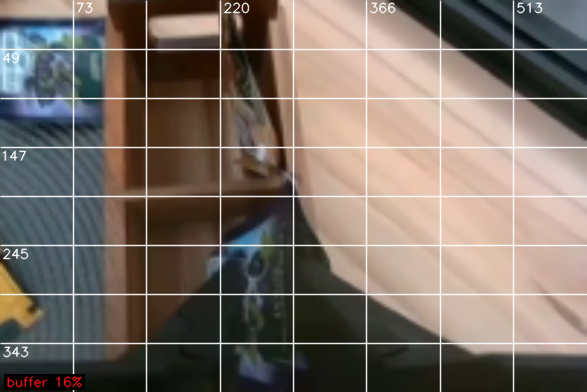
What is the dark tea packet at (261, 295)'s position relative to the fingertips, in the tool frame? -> 0.2 centimeters left; 1.5 centimeters down; 1.4 centimeters forward
